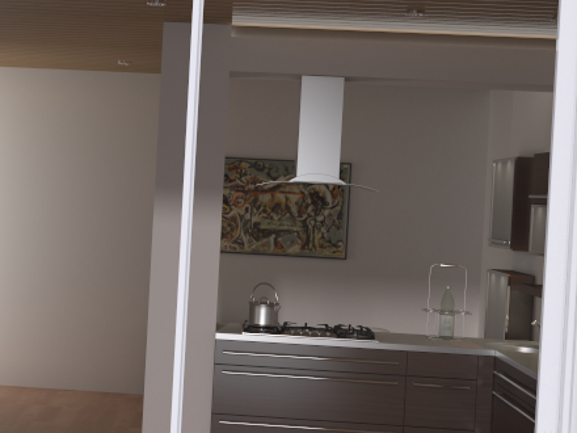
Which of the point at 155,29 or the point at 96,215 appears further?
the point at 96,215

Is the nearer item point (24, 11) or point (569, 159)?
point (569, 159)

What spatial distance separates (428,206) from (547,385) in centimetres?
640

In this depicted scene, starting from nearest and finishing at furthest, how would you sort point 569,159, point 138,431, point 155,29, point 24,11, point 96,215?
point 569,159
point 24,11
point 155,29
point 138,431
point 96,215

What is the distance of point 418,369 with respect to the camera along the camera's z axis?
681cm

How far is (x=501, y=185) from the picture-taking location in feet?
26.2

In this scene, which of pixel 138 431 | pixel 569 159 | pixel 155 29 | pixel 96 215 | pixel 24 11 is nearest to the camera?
pixel 569 159

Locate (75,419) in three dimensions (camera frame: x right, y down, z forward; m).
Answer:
(-1.57, 1.50, 8.47)

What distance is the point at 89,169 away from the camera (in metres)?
9.68

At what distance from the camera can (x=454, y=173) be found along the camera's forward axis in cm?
985

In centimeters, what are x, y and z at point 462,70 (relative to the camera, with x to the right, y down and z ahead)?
(99, -84, 687)

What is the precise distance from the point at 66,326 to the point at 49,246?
2.27 feet

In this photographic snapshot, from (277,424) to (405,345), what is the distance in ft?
2.83

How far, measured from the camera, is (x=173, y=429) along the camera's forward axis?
11.1 feet

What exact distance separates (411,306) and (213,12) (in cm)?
419

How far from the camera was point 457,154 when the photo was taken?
9.84 m

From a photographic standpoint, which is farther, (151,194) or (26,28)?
(151,194)

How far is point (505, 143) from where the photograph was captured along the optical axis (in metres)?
9.26

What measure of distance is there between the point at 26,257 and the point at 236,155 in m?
1.97

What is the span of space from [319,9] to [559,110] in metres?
2.88

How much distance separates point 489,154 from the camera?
385 inches

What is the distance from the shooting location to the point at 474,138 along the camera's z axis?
9.85m

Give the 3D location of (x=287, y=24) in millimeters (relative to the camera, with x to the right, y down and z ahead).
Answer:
(-7, -1101, 6711)
